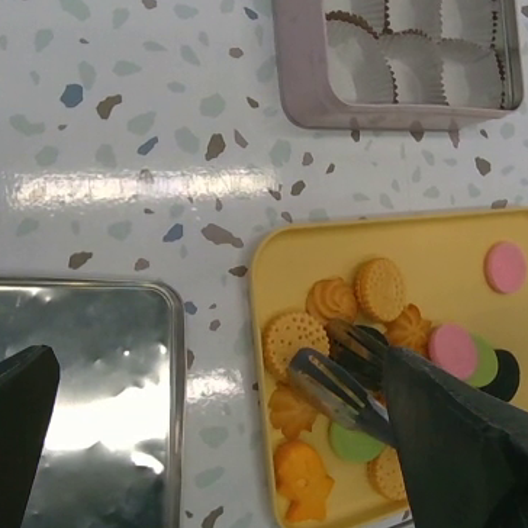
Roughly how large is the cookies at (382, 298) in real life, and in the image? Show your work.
Actual size ≈ 4.6 cm
Edges: (370, 260), (390, 321)
Apparent size = sqrt((390 - 370)^2 + (321 - 260)^2) = 64 px
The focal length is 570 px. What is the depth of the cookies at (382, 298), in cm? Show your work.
Depth = focal length * actual size / apparent size = 570 * 4.6 / 64 = 41.0 cm
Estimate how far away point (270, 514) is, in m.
0.388
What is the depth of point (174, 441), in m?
0.359
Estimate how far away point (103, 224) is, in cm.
34.5
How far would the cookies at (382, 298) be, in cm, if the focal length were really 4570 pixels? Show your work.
Depth = focal length * actual size / apparent size = 4570 * 4.6 / 64 = 328.5 cm
